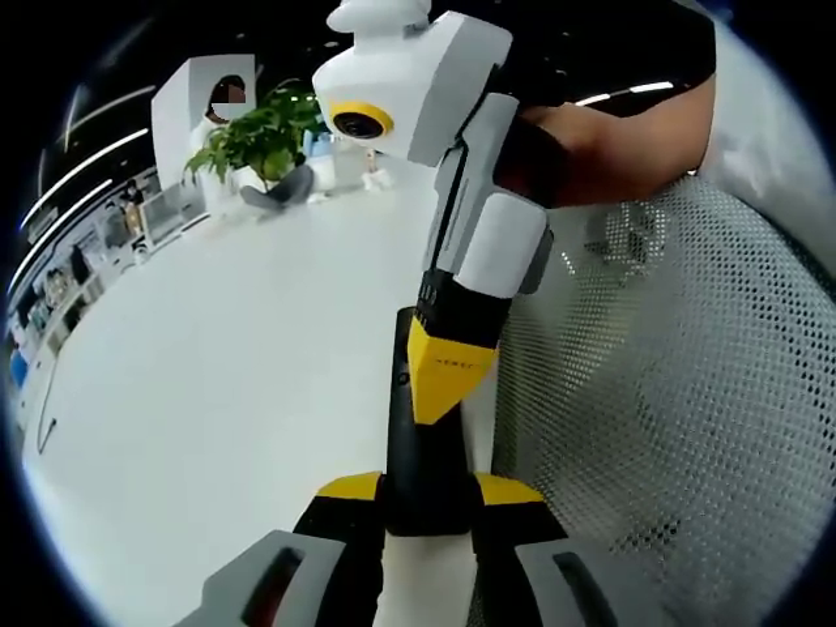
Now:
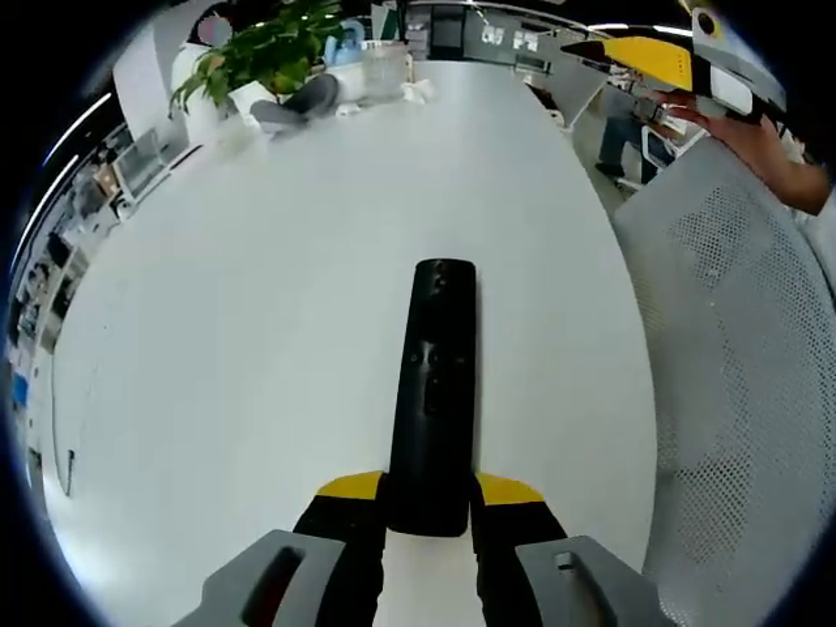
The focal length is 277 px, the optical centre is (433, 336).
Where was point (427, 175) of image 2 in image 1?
[344, 252]
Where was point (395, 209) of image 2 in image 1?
[306, 279]
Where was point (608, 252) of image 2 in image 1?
hidden
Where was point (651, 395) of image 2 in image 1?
[496, 431]
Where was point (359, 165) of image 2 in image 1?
[302, 246]
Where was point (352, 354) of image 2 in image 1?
[236, 372]
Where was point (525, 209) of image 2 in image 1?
[410, 271]
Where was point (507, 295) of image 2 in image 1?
[353, 338]
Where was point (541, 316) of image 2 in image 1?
[376, 353]
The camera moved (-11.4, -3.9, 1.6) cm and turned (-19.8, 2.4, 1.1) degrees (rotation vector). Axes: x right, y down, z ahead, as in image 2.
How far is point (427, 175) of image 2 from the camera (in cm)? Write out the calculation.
In image 1: (344, 252)
Lens distortion: too large to triangulate
Depth ≈ 23.2 cm
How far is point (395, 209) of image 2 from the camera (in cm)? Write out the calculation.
In image 1: (306, 279)
Lens distortion: too large to triangulate
Depth ≈ 20.7 cm
